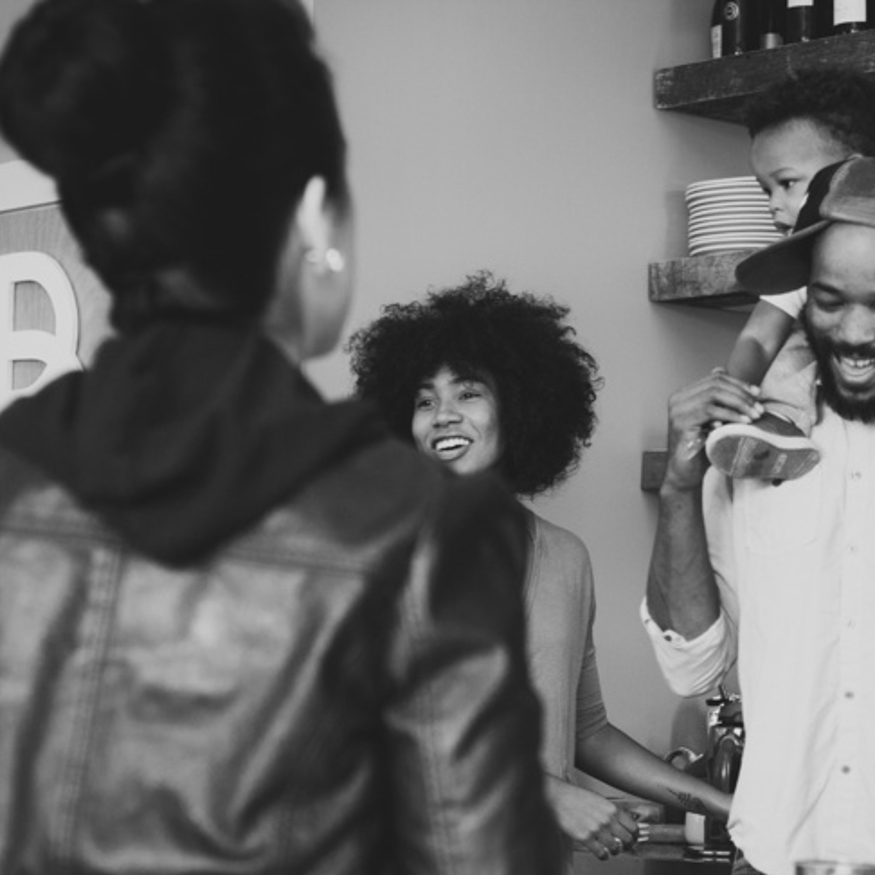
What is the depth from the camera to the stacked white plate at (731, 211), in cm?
475.0
